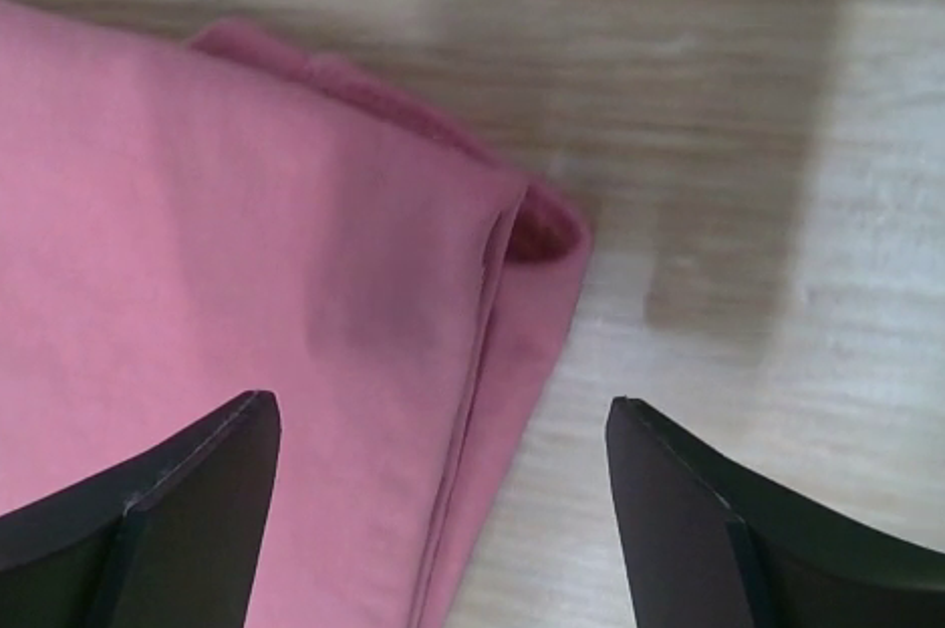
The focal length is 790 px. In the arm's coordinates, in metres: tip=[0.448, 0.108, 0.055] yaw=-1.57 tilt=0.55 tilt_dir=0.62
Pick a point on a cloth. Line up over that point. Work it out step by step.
Cloth: at (83, 234)
Where the gripper would land: (456, 383)
Gap right in the image ≈ -0.086 m
Gap up in the image ≈ 0.022 m
Image right, in the arm's axes = (cos(yaw), sin(yaw)) = (cos(-1.57), sin(-1.57)) = (0.001, -1.000)
Image up, in the arm's axes = (-sin(yaw), cos(yaw)) = (1.000, 0.001)
Move = gap right × image right + gap up × image up = -0.086 × (0.001, -1.000) + 0.022 × (1.000, 0.001) = (0.022, 0.086) m
Target = tip + move = (0.448, 0.108) + (0.022, 0.086) = (0.470, 0.194) m
Length of the move = √(0.022² + 0.086²) = 0.089 m
Lined up already (within 0.02 m)? 0.089 ≥ 0.02, so no
